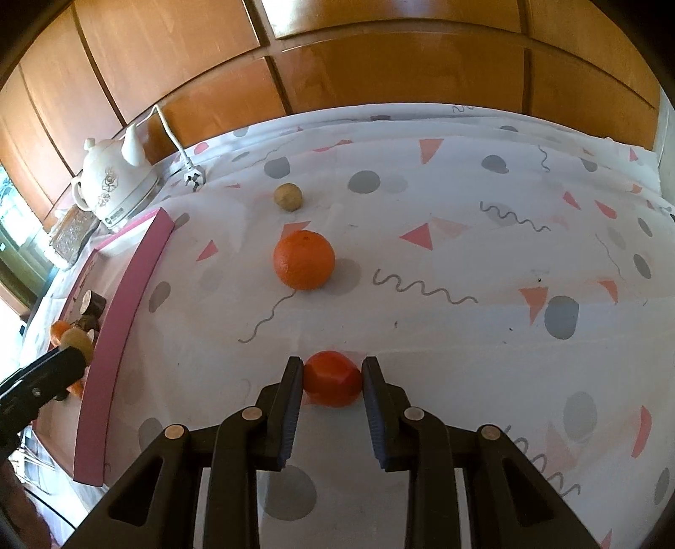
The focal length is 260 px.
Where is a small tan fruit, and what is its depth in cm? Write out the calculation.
Position in the image: (287, 195)
Edge pixels: (280, 206), (299, 187)
Apparent size = sqrt((299 - 280)^2 + (206 - 187)^2) = 27 px
Real size ≈ 2.4 cm
Depth = focal length * real size / apparent size = 260 * 2.4 / 27 = 23.1 cm
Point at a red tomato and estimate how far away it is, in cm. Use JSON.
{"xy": [331, 380], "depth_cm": 11.0}
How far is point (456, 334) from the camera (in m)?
0.130
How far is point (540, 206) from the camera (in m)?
0.167
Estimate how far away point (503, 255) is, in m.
0.153
